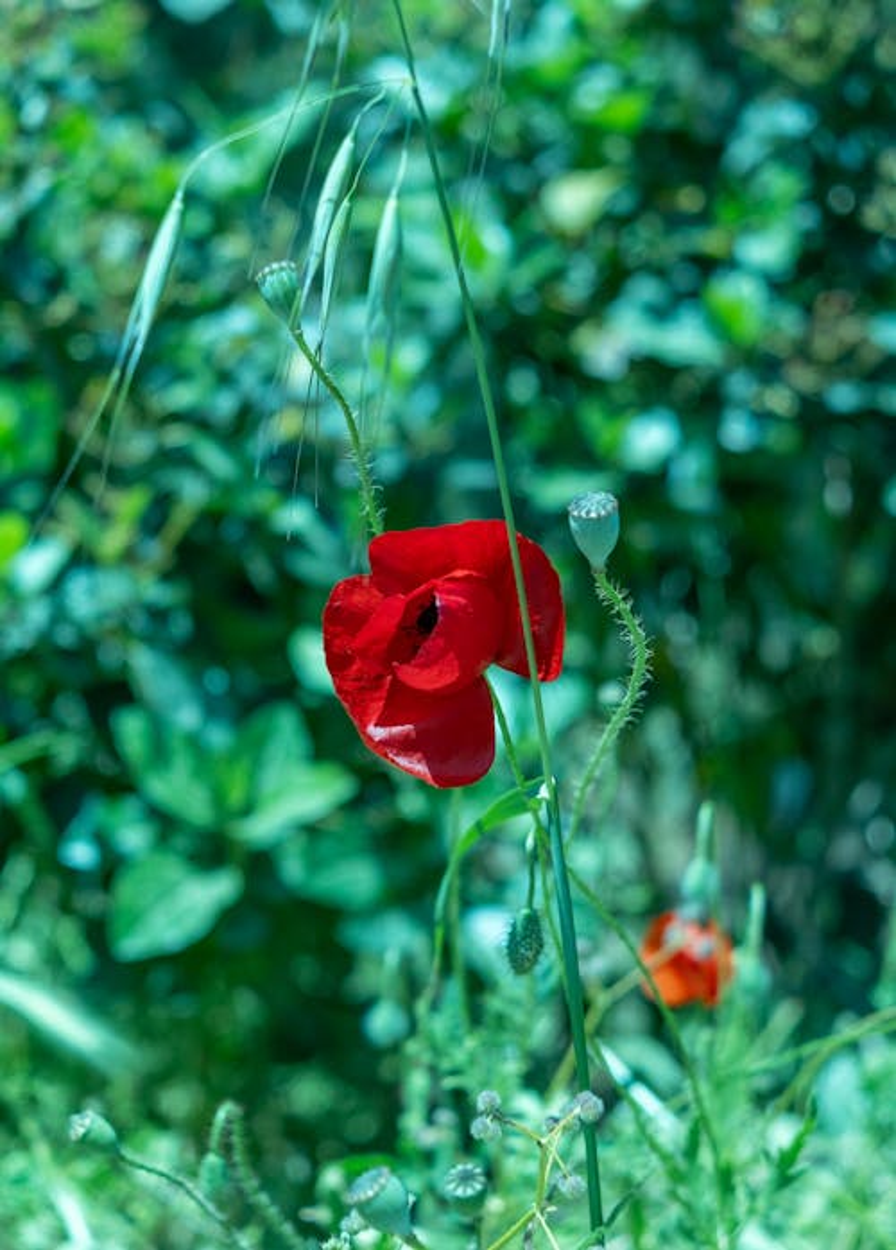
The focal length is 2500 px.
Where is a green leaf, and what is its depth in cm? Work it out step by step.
Location: (167, 904)
Edge pixels: (110, 929), (241, 874)
Span in the image = √((241 − 110)² + (929 − 874)²) = 142 px
Actual span ≈ 4.8 cm
Distance from the camera = focal length × actual span / span in the image = 2500 × 4.8 / 142 = 84.5 cm
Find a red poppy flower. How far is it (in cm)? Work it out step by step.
Location: (438, 642)
Edge pixels: (387, 759), (491, 520)
Span in the image = √((491 − 387)² + (759 − 520)²) = 261 px
Actual span ≈ 5.9 cm
Distance from the camera = focal length × actual span / span in the image = 2500 × 5.9 / 261 = 56.5 cm
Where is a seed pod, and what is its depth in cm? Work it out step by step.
Location: (382, 1202)
Edge pixels: (361, 1175), (411, 1236)
Span in the image = √((411 − 361)² + (1236 − 1175)²) = 79 px
Actual span ≈ 1.6 cm
Distance from the camera = focal length × actual span / span in the image = 2500 × 1.6 / 79 = 50.6 cm
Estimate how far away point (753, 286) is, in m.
0.986
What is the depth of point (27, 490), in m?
0.928
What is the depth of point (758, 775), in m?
1.104
